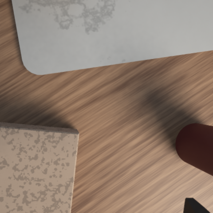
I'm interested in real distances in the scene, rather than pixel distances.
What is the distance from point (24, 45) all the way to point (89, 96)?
0.056m

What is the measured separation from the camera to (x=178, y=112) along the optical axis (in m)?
0.192

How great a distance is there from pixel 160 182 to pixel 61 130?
0.287 feet

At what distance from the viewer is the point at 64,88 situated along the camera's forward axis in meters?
0.175

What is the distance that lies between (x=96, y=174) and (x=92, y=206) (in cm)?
2.3

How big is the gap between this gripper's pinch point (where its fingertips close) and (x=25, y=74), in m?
0.100

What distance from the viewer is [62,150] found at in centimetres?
15.4

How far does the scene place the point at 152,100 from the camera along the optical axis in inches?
7.39

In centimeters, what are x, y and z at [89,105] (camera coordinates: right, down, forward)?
(-1.3, -0.1, 17.9)

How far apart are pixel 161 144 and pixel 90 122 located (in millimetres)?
57

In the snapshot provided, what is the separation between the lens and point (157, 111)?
0.620 feet

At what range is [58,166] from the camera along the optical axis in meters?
0.154

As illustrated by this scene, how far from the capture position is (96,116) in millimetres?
180

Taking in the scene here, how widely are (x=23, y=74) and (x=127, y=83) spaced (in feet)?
0.241

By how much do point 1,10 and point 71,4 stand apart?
0.156ft

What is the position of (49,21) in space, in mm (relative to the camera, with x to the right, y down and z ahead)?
(-39, -58, 169)

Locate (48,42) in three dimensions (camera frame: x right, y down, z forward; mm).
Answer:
(-39, -44, 169)

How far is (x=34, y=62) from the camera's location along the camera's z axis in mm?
168

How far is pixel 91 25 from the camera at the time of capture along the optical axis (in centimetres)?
17.5
